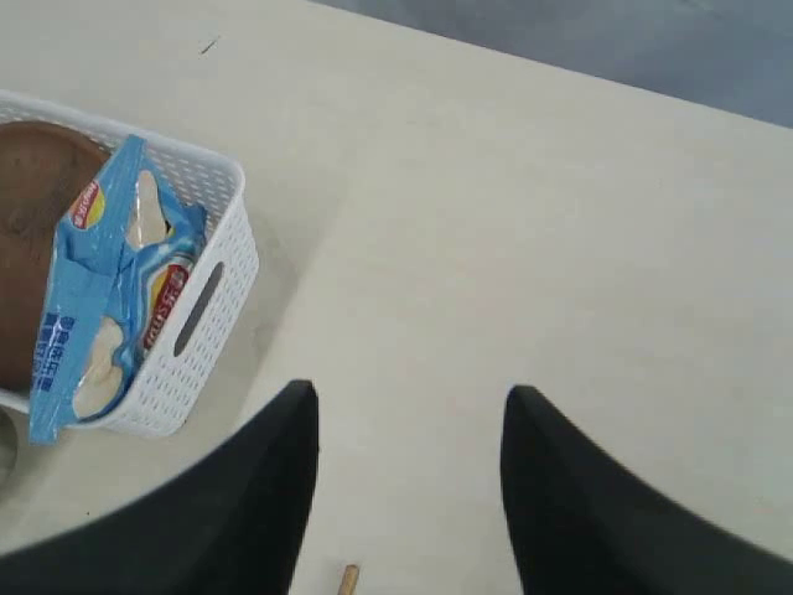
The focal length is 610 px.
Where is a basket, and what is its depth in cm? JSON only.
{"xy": [157, 402], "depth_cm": 30.2}
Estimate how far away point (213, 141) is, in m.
0.43
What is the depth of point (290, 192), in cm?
41.6
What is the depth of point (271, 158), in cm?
42.8
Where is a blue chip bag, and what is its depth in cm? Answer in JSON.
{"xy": [128, 244], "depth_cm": 25.5}
